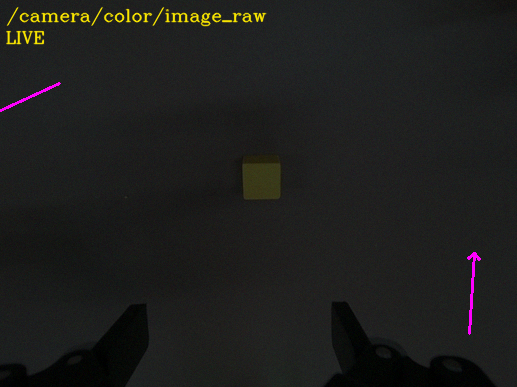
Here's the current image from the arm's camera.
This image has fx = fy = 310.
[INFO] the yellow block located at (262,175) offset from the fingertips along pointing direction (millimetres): 252
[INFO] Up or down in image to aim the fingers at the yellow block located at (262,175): up
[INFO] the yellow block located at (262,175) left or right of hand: right
